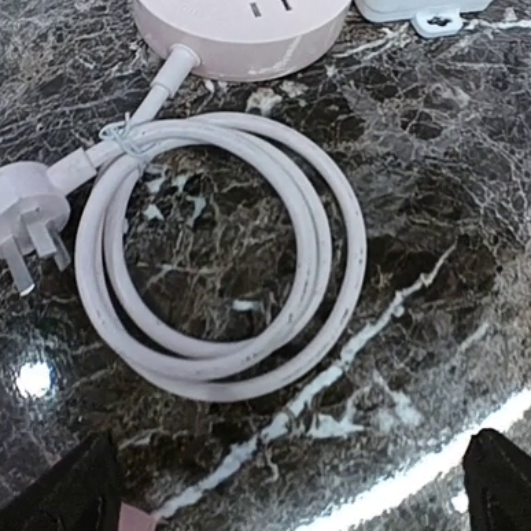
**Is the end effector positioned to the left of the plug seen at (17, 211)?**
No

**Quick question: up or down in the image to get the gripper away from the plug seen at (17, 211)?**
Down

